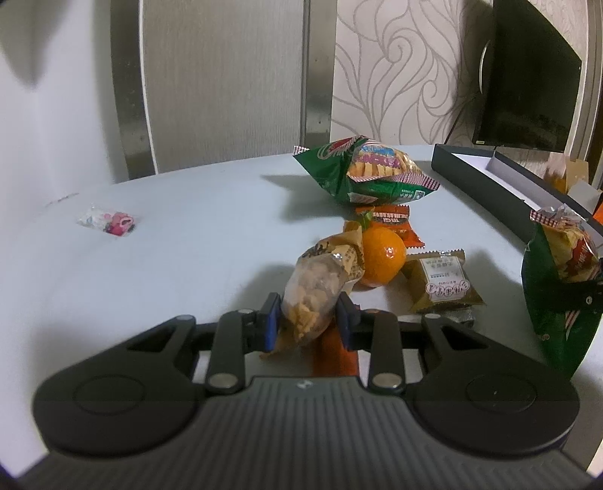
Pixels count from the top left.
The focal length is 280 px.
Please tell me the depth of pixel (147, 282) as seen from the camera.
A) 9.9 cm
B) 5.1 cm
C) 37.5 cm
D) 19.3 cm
D
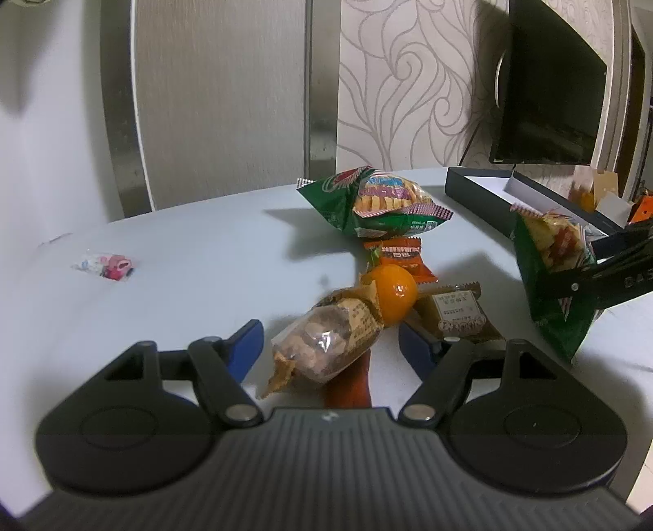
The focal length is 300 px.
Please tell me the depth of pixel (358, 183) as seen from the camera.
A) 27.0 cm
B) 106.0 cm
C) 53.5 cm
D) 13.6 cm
A
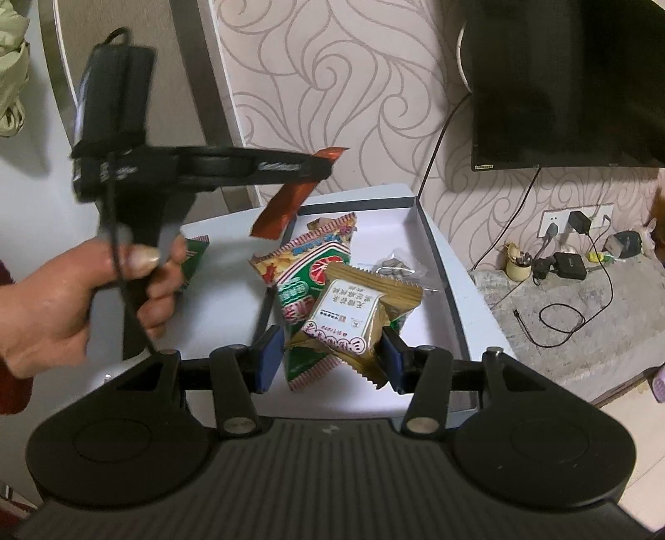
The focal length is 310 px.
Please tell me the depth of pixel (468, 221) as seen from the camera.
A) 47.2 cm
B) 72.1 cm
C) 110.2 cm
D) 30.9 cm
B
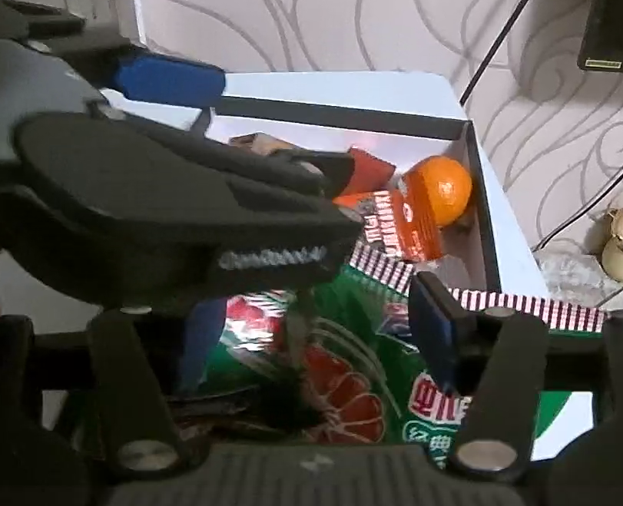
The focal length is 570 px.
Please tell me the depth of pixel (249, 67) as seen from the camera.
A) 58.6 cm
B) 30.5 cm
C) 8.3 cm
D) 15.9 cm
A
